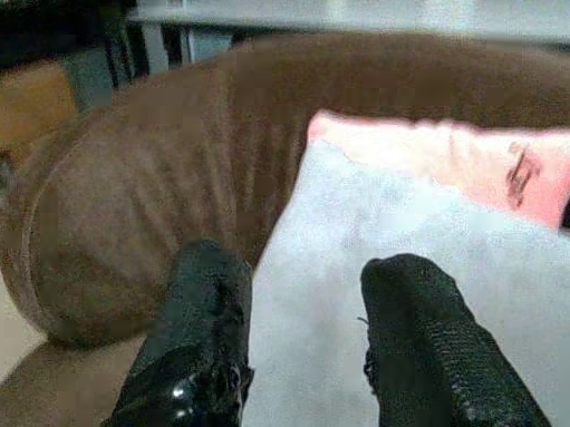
**Does the point at (503, 155) or the point at (25, 426) sit farther from the camera?**
The point at (25, 426)

**how far away is the point at (453, 74) from the camera in this shot**
Approx. 528 mm

**closer one? the point at (59, 408) / the point at (320, 217)**
The point at (320, 217)

**Let me know whether the point at (546, 193) is farther from the camera than 800 mm. True or false?**
False

